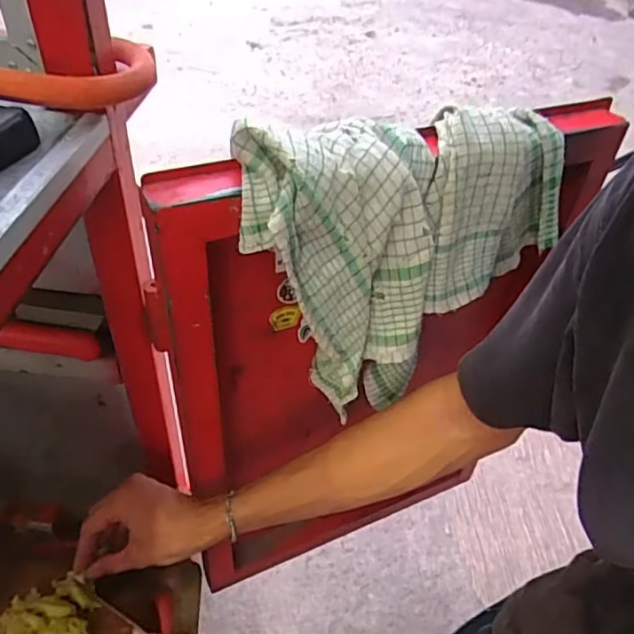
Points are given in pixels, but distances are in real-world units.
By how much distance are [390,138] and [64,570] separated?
52.2 cm

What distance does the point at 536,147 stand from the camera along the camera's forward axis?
47.6 cm

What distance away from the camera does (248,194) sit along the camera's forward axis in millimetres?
382

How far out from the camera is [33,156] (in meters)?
0.320

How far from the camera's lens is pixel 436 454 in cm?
48.2

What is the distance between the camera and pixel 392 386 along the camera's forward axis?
0.554 metres

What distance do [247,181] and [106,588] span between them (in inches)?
16.40

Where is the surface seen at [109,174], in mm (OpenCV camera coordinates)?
(-141, -97, 384)

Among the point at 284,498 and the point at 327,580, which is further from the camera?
the point at 327,580

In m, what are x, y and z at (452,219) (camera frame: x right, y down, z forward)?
(0.108, -0.077, 0.450)

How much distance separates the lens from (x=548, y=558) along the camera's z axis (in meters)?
1.102

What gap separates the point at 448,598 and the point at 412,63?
91.94 inches

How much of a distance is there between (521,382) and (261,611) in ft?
2.691

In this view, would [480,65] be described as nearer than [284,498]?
No

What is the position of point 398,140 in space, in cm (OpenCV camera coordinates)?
(6.1, -13.2, 42.5)

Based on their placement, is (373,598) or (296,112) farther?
(296,112)

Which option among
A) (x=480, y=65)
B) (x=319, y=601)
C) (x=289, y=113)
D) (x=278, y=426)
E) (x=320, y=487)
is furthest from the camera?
(x=480, y=65)

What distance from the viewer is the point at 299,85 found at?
253.3 cm

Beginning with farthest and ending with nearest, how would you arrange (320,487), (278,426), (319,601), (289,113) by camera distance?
(289,113) > (319,601) > (278,426) > (320,487)

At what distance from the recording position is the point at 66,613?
530mm

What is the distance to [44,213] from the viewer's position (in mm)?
302

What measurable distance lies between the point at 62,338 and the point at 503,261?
0.415m

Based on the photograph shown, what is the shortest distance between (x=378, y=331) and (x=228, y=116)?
216.6cm
